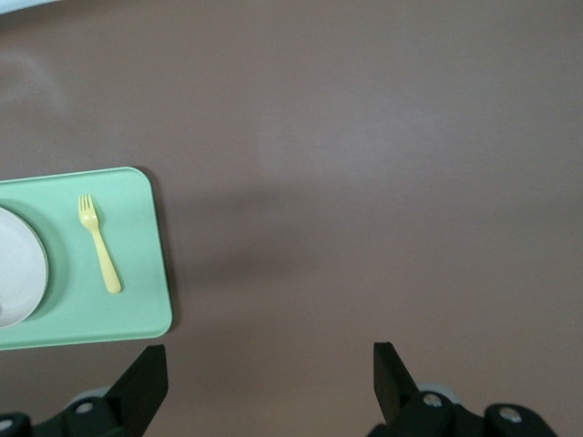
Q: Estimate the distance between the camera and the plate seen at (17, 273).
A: 0.545 m from the camera.
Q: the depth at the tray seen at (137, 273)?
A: Roughly 0.538 m.
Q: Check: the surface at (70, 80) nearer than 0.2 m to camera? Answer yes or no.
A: No.
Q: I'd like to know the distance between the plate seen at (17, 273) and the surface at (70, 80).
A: It's about 0.308 m.
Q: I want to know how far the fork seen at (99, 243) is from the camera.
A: 0.532 m from the camera.
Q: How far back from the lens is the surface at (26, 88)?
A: 0.505 m or so.
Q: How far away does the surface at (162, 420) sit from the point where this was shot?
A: It's 0.576 m away.
